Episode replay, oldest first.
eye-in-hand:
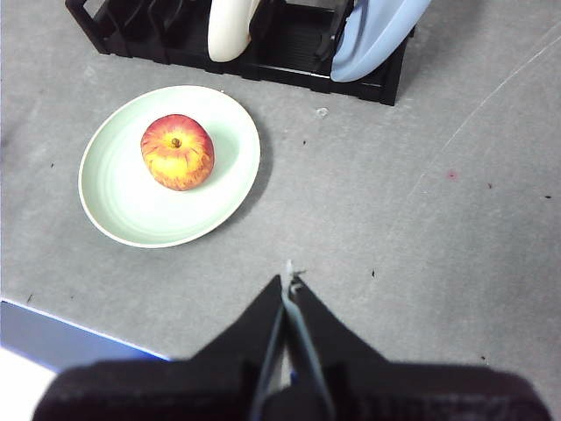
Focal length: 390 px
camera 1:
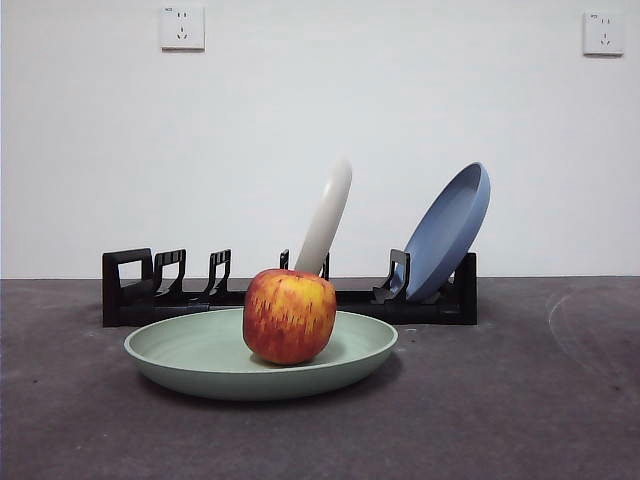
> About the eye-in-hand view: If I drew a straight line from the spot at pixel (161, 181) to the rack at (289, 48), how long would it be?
Around 9 inches
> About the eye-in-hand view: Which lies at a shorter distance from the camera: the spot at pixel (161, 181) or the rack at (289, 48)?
The spot at pixel (161, 181)
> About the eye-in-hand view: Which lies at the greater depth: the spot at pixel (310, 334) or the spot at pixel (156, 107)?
The spot at pixel (156, 107)
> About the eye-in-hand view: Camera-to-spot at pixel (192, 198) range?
Around 17 inches
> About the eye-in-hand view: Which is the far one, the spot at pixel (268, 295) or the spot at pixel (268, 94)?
The spot at pixel (268, 94)
